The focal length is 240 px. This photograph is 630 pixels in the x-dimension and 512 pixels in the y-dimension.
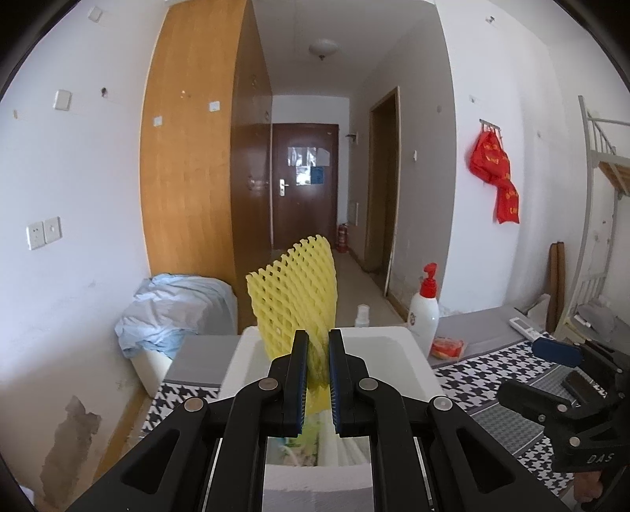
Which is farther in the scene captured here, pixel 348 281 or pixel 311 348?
pixel 348 281

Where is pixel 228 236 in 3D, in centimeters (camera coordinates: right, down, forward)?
(-49.2, -20.7, 127.8)

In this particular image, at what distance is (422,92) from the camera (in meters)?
1.296

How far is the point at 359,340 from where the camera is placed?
0.801 ft

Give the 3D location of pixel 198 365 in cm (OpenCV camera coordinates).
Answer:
(-22.7, 17.5, 40.2)

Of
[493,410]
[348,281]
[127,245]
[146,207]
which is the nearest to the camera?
[493,410]

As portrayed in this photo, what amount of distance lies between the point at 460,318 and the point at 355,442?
1.567 ft

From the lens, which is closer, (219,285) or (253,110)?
(219,285)

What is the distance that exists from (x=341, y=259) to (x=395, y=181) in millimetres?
1608

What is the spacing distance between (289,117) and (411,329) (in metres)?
3.829

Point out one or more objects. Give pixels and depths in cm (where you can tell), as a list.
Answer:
- yellow foam net sleeve (295, 299)
- light blue cloth (177, 311): 101.4 cm
- dark brown door (305, 189): 363.9 cm

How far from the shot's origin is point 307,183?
3607 millimetres

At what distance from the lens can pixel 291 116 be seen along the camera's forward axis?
3.194 m

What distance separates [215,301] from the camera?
1.180 meters

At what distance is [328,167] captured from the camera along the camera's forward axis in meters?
3.544

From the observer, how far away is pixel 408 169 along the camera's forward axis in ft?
5.702

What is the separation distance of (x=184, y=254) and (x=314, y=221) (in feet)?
9.024

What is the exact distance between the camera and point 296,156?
3436 millimetres
